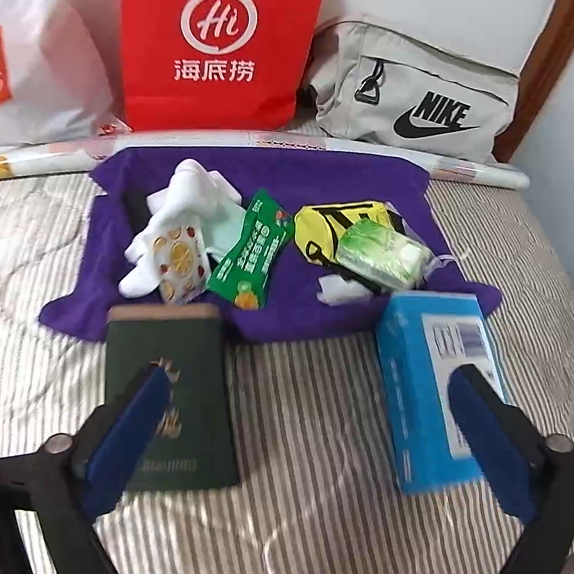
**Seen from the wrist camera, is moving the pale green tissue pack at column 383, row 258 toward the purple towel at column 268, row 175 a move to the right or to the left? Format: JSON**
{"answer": "left"}

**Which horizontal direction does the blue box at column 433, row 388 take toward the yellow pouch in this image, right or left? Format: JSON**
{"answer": "left"}

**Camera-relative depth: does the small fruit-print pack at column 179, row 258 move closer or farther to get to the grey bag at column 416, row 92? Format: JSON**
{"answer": "farther"}

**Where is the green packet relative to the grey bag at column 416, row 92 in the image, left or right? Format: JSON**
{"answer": "left"}

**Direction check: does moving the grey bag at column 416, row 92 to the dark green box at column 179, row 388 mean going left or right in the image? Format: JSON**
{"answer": "left"}

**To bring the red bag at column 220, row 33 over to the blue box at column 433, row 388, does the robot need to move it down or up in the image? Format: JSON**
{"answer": "down"}

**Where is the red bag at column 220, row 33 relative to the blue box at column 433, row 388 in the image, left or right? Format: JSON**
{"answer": "left"}

